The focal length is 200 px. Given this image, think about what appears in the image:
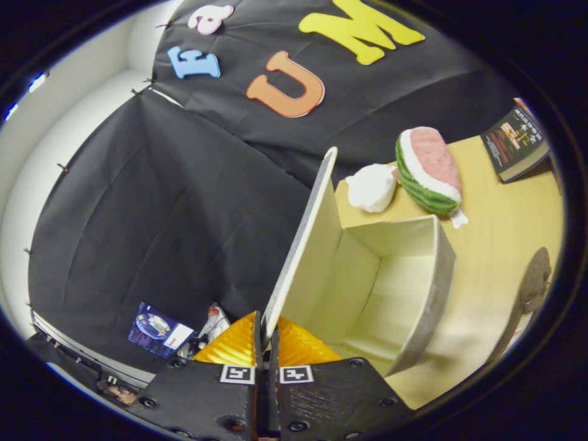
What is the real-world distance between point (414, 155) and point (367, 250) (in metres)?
0.279

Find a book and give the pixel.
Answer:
(516,144)

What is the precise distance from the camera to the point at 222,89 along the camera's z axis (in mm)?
687

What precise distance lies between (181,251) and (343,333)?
875 mm

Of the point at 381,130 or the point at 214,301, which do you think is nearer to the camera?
the point at 381,130

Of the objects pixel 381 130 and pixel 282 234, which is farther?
pixel 282 234

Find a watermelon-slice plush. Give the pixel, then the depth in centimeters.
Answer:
(430,171), 34.1 centimeters

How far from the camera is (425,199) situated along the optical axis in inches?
14.42

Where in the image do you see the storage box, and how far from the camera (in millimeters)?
(396, 288), 370 millimeters

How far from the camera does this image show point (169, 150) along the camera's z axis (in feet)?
2.659

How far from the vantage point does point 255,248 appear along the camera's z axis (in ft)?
3.403

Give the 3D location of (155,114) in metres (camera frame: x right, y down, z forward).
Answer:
(-0.751, -0.704, 0.738)

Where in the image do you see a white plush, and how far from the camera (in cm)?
[372,188], 51.8 cm

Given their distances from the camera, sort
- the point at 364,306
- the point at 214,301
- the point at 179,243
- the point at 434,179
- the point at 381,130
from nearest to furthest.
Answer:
the point at 434,179, the point at 364,306, the point at 381,130, the point at 179,243, the point at 214,301

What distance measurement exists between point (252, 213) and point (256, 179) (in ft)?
0.677

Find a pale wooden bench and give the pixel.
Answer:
(494, 245)

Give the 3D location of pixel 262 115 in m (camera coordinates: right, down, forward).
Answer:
(-0.132, -0.561, 0.785)

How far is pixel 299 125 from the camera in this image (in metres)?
0.770

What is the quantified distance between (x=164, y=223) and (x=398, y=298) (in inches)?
40.07

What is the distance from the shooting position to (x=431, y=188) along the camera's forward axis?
337mm

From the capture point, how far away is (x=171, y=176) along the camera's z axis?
32.77 inches

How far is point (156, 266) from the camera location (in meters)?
0.816
